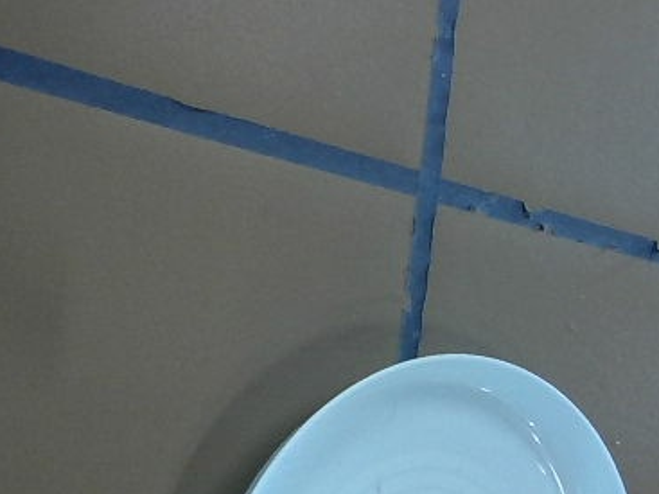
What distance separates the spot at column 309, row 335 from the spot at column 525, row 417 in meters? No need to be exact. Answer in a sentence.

The distance is about 0.10 metres.

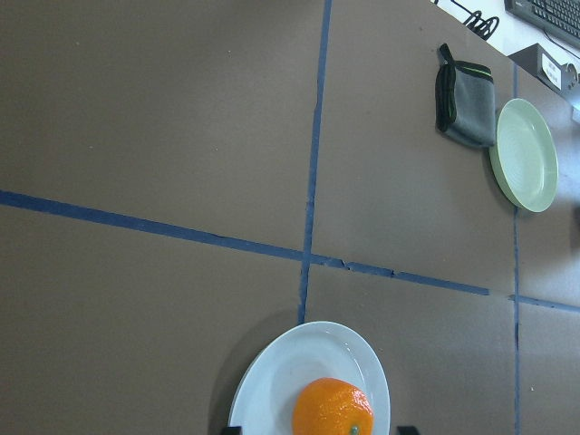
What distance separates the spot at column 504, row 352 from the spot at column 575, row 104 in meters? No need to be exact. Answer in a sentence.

The distance is about 0.62 metres.

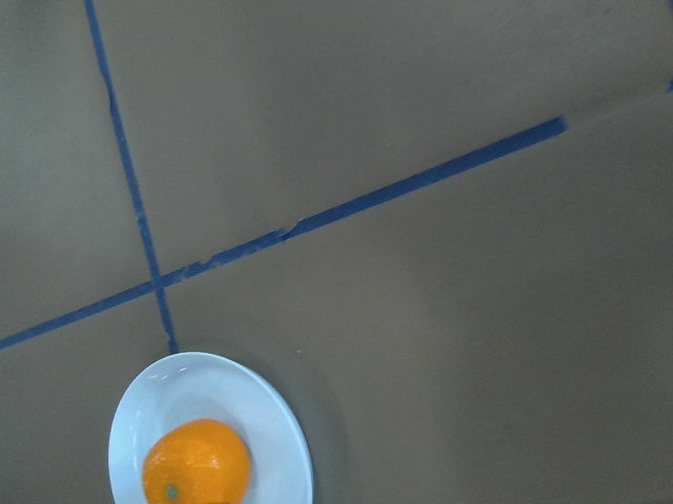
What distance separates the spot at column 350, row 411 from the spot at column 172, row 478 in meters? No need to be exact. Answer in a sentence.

The distance is about 0.13 metres.

